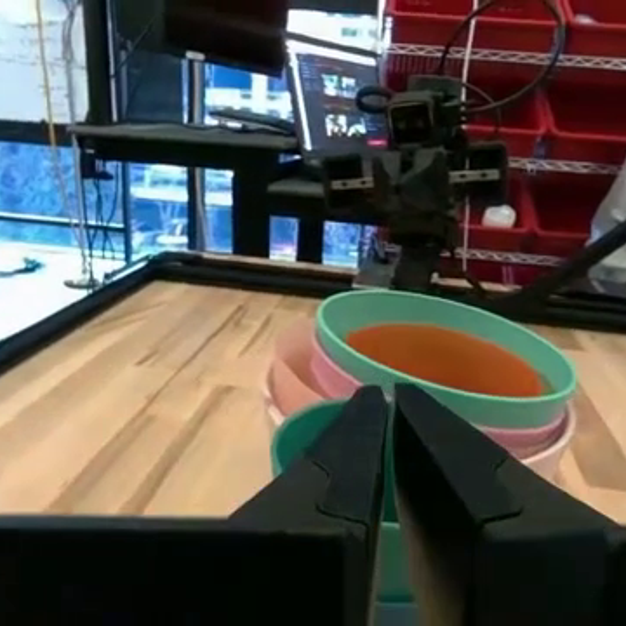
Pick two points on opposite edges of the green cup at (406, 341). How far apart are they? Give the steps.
Actual span: about 14.6 cm
Opposite edges: (318, 309), (568, 400)
Apparent span = sqrt((568 - 318)^2 + (400 - 309)^2) = 266 px
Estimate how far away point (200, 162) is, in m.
1.10
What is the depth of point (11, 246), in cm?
348.9
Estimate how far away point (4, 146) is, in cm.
327.0
